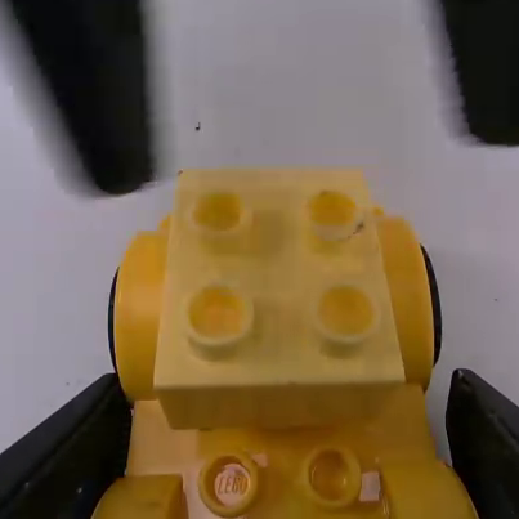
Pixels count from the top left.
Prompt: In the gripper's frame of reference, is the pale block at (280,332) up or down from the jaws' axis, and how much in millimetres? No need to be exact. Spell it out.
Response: Twenty-six millimetres up

